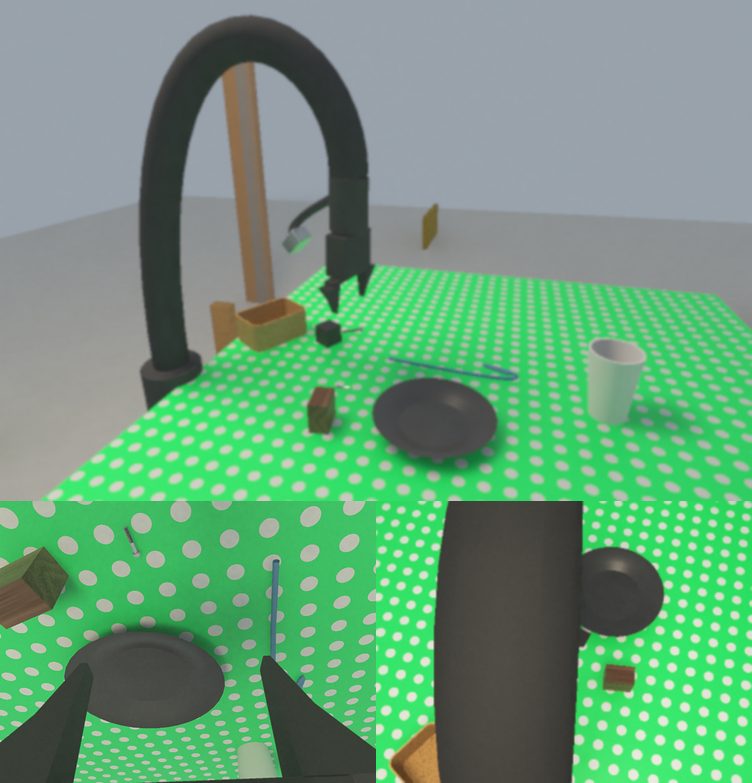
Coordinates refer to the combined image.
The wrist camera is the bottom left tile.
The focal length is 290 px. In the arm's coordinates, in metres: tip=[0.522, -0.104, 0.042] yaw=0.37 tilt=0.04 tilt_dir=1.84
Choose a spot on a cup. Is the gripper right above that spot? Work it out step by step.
Cup: at (255, 762)
Spot straight below the gripper: (175, 531)
Gap right in the image ≈ 0.092 m
Gap up in the image ≈ -0.322 m
Image right, in the arm's axes = (cos(yaw), sin(yaw)) = (cos(0.37), sin(0.37)) = (0.932, 0.362)
Image up, in the arm's axes = (-sin(yaw), cos(yaw)) = (-0.362, 0.932)
Move = gap right · image right + gap up · image up = 0.092 · (0.932, 0.362) + (-0.322) · (-0.362, 0.932) = (0.202, -0.267) m
Target = tip + move = (0.522, -0.104) + (0.202, -0.267) = (0.724, -0.371) m
Distance to move = √(0.202² + (-0.267)²) = 0.335 m
Lined up (within 0.02 m)? 0.335 ≥ 0.02, so no
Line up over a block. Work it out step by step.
Block: at (30, 587)
Spot straight below the gripper: (175, 531)
Gap right in the image ≈ -0.092 m
Gap up in the image ≈ -0.013 m
Image right, in the arm's axes = (cos(yaw), sin(yaw)) = (cos(0.37), sin(0.37)) = (0.932, 0.362)
Image up, in the arm's axes = (-sin(yaw), cos(yaw)) = (-0.362, 0.932)
Move = gap right · image right + gap up · image up = -0.092 · (0.932, 0.362) + (-0.013) · (-0.362, 0.932) = (-0.081, -0.045) m
Target = tip + move = (0.522, -0.104) + (-0.081, -0.045) = (0.441, -0.149) m
Distance to move = √((-0.081)² + (-0.045)²) = 0.093 m
Lined up before the move (within 0.02 m)? 0.093 ≥ 0.02, so no
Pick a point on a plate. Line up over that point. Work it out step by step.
Plate: at (149, 679)
Spot straight below the gripper: (175, 531)
Gap right in the image ≈ -0.038 m
Gap up in the image ≈ -0.160 m
Image right, in the arm's axes = (cos(yaw), sin(yaw)) = (cos(0.37), sin(0.37)) = (0.932, 0.362)
Image up, in the arm's axes = (-sin(yaw), cos(yaw)) = (-0.362, 0.932)
Move = gap right · image right + gap up · image up = -0.038 · (0.932, 0.362) + (-0.160) · (-0.362, 0.932) = (0.023, -0.163) m
Target = tip + move = (0.522, -0.104) + (0.023, -0.163) = (0.545, -0.267) m
Distance to move = √(0.023² + (-0.163)²) = 0.165 m
Lined up before the move (within 0.02 m)? 0.165 ≥ 0.02, so no
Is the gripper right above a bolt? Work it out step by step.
Bolt: at (129, 538)
Spot straight below the gripper: (175, 531)
Gap right in the image ≈ -0.032 m
Gap up in the image ≈ -0.002 m
Image right, in the arm's axes = (cos(yaw), sin(yaw)) = (cos(0.37), sin(0.37)) = (0.932, 0.362)
Image up, in the arm's axes = (-sin(yaw), cos(yaw)) = (-0.362, 0.932)
Move = gap right · image right + gap up · image up = -0.032 · (0.932, 0.362) + (-0.002) · (-0.362, 0.932) = (-0.029, -0.013) m
Target = tip + move = (0.522, -0.104) + (-0.029, -0.013) = (0.493, -0.117) m
Distance to move = √((-0.029)² + (-0.013)²) = 0.032 m
Lined up (within 0.02 m)? 0.032 ≥ 0.02, so no
